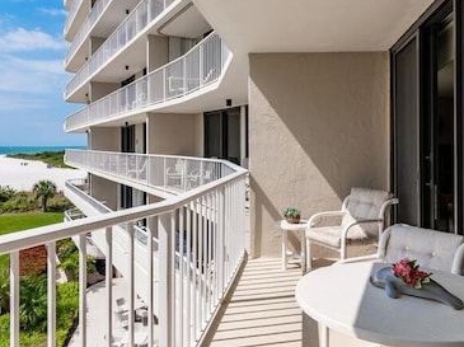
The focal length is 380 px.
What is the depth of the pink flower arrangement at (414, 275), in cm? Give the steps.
Edge pixels: (397, 261), (424, 285)
Physical size ≈ 16.3 cm
Size in the image = sqrt((424 - 397)^2 + (285 - 261)^2) = 36 px
Distance = focal length * physical size / size in the image = 380 * 16.3 / 36 = 172.1 cm
